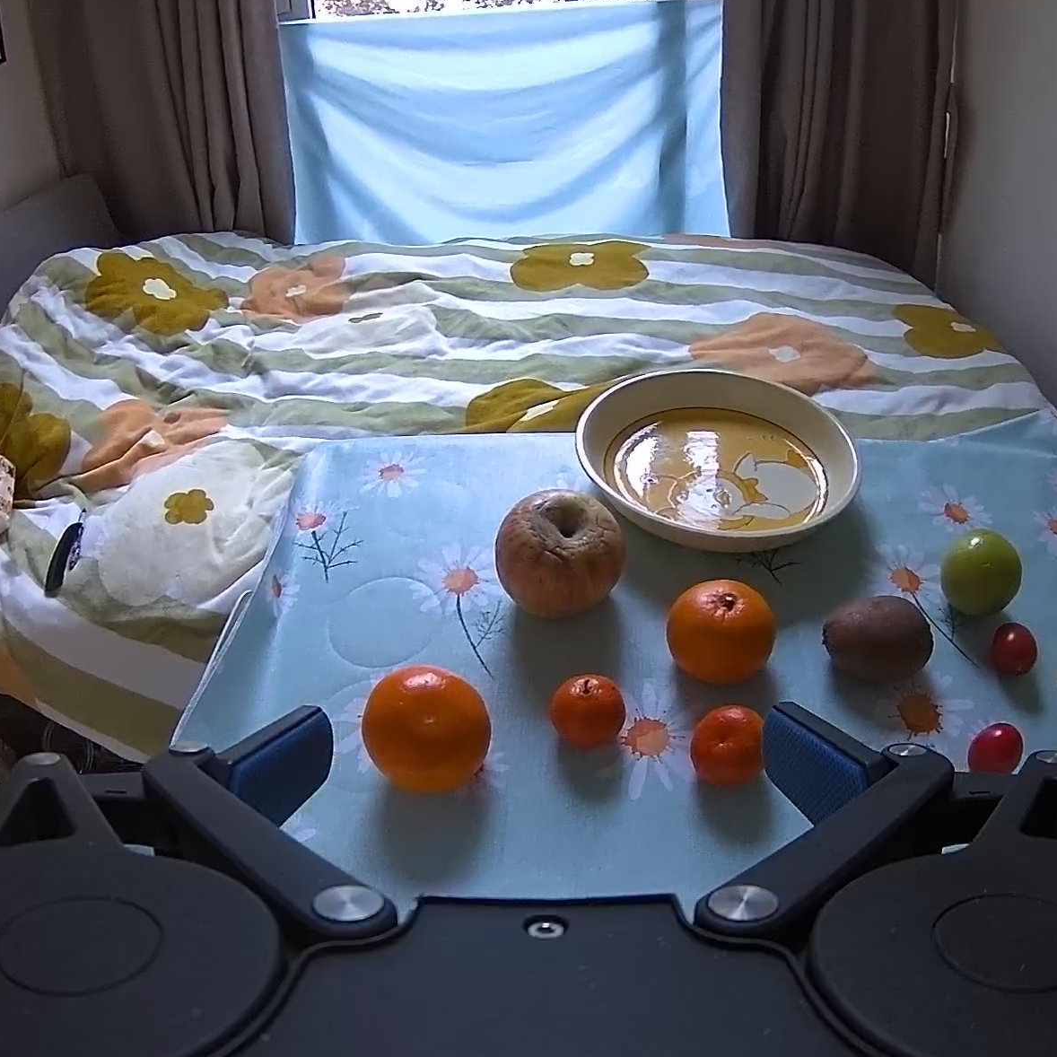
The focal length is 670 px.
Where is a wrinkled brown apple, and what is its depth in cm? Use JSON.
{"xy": [558, 542], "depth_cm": 35.2}
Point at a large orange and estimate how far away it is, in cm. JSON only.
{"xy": [423, 720], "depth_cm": 28.8}
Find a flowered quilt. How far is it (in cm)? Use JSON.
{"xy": [154, 388], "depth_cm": 98.9}
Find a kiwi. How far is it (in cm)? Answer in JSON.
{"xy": [877, 640], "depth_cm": 32.6}
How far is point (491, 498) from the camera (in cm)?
46.9
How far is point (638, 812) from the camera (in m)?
0.300
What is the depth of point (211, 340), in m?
1.080
